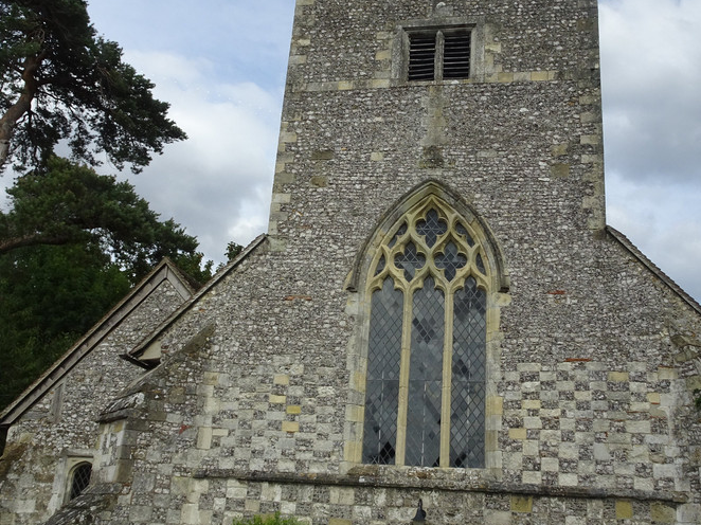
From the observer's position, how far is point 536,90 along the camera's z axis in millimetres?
11249

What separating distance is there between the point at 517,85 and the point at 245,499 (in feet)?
24.2

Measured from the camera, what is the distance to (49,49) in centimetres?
1969

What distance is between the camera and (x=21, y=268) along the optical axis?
21.2 m

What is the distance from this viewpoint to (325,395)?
10.4m

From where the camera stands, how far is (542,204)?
417 inches

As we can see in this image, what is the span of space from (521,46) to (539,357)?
5.13m

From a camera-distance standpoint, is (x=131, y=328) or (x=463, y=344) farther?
(x=131, y=328)

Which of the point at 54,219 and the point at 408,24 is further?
the point at 54,219

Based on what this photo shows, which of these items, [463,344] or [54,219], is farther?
[54,219]

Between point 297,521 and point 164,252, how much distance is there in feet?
34.9

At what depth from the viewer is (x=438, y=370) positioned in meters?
10.5

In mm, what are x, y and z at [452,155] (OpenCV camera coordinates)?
(1610, -1687, 11219)

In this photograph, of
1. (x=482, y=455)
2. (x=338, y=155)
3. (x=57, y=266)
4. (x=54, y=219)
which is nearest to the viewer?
(x=482, y=455)

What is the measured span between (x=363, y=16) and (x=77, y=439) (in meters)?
8.76

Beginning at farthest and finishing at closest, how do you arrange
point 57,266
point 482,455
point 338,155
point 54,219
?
point 57,266 → point 54,219 → point 338,155 → point 482,455

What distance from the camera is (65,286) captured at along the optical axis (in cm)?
2177

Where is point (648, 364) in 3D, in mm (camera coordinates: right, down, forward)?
(3919, 1338, 9369)

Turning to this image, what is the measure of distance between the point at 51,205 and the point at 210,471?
29.6 feet

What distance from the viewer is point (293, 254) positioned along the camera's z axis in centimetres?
1131

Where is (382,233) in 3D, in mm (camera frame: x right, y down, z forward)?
(513, -456, 11172)

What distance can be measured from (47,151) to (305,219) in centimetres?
1226

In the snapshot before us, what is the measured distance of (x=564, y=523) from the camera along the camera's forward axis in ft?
29.8
